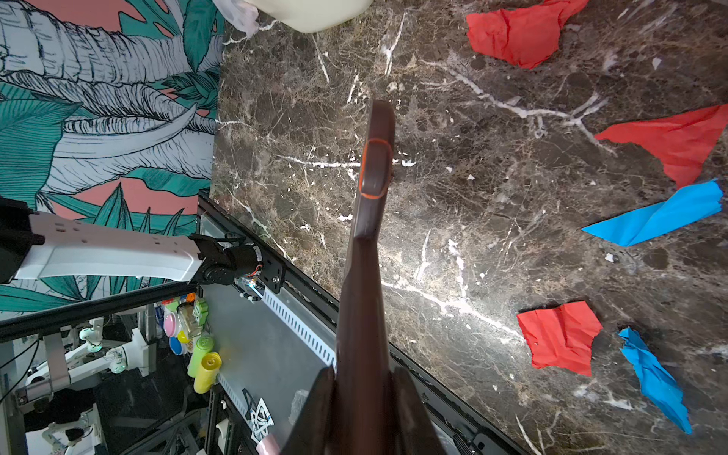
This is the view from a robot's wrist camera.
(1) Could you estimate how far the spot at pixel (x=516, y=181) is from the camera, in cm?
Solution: 28.1 centimetres
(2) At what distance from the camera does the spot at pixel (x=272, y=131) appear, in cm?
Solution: 52.1 centimetres
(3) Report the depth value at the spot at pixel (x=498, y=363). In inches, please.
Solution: 12.2 inches
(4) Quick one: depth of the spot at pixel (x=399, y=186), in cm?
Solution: 36.5 centimetres
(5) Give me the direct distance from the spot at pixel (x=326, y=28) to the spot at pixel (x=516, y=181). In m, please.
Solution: 0.361 metres
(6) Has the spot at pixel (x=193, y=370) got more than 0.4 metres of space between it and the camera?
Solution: yes
